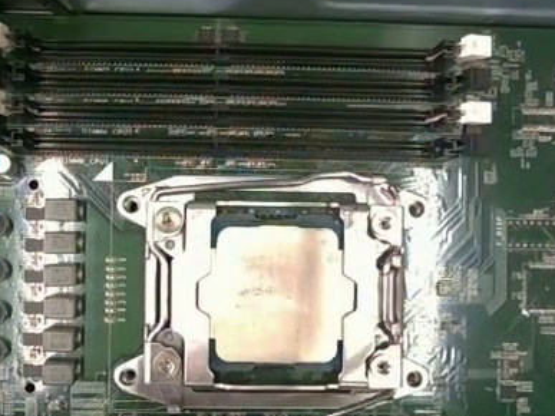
<question>Find the distance between the cpu at pixel (x=276, y=291) and the camera.
(A) 0.086 m
(B) 0.181 m
(C) 0.041 m</question>
<answer>B</answer>
<question>Can you estimate how far the cpu at pixel (x=276, y=291) is from the spot at (x=297, y=215)?
(A) 0.092 m
(B) 0.174 m
(C) 0.025 m
(D) 0.048 m</question>
<answer>C</answer>
<question>From the viewpoint of this shot, is the spot at (x=357, y=356) under 0.12 m away?
(A) Yes
(B) No</question>
<answer>B</answer>
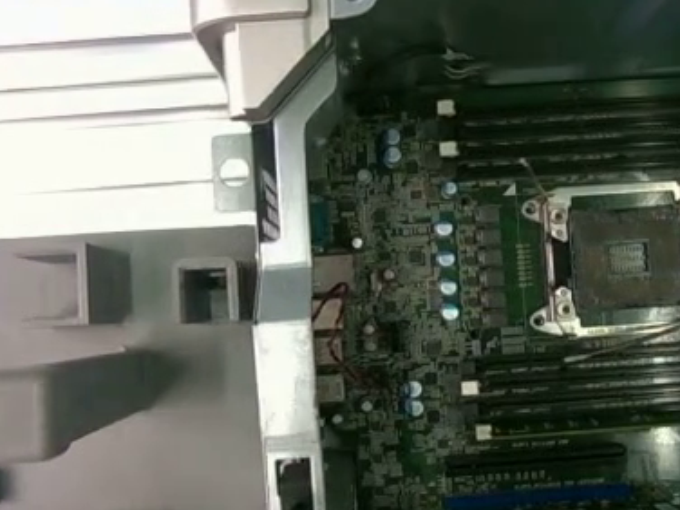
<question>Find the distance between the fixture at pixel (x=42, y=396) and the camera.
(A) 0.234 m
(B) 0.134 m</question>
<answer>A</answer>
<question>Can you estimate how far the spot at (x=527, y=181) is from the fixture at pixel (x=42, y=396)?
(A) 0.869 m
(B) 0.241 m
(C) 0.567 m
(D) 0.369 m</question>
<answer>B</answer>
<question>From the viewpoint of this shot, is the spot at (x=527, y=181) under 0.53 m away?
(A) Yes
(B) No</question>
<answer>A</answer>
